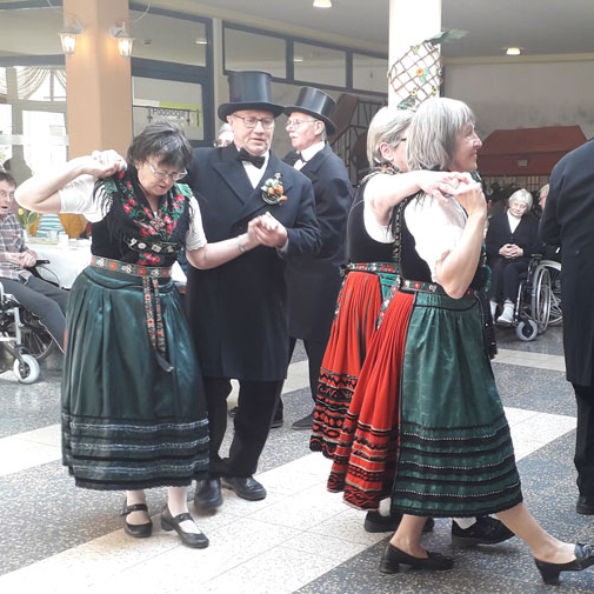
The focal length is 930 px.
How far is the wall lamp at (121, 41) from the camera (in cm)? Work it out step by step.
Edges: (115, 23), (128, 58)
True size: about 35.1 cm
Size in the image = sqrt((128 - 115)^2 + (58 - 23)^2) = 37 px
Depth = focal length * true size / size in the image = 930 * 35.1 / 37 = 882.2 cm
